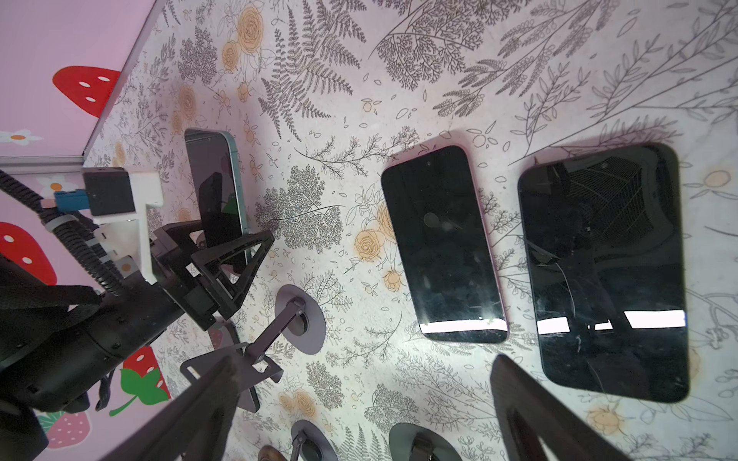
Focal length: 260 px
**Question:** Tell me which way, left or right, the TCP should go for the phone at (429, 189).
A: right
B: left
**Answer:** A

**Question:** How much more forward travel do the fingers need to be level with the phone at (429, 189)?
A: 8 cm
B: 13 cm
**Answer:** B

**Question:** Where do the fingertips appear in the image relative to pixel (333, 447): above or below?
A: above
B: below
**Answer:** A

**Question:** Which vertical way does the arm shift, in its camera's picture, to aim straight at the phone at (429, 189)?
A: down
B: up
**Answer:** B

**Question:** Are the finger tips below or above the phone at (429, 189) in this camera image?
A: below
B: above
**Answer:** A

